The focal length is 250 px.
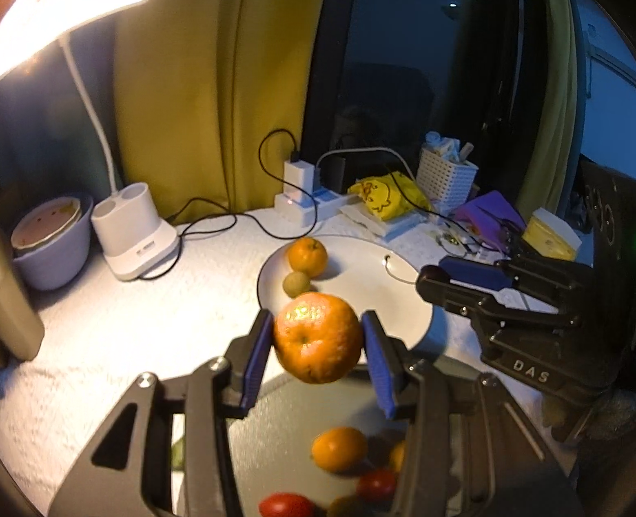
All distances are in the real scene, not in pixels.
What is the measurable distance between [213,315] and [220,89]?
267mm

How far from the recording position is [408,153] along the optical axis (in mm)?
633

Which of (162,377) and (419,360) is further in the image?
(162,377)

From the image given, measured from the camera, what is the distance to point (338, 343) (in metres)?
0.10

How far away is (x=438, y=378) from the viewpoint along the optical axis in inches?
2.68

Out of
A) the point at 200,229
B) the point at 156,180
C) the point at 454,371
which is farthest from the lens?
the point at 200,229

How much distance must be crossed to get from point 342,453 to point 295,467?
40 mm

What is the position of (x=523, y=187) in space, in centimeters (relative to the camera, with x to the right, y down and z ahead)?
(77.5, -26.1, 67.6)

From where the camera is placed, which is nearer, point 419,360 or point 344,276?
point 419,360

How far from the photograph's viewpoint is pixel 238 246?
315mm

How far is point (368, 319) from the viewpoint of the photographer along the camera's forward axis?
11.0cm

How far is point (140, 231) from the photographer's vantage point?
0.849 ft

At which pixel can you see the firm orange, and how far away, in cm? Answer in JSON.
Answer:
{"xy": [317, 336], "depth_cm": 10.1}

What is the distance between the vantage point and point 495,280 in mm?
147

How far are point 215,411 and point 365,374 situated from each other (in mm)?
165

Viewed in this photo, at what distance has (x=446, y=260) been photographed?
168 millimetres

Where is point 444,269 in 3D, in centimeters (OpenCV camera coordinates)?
(9.4, 0.9, 16.8)

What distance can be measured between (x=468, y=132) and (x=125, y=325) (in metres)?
1.12
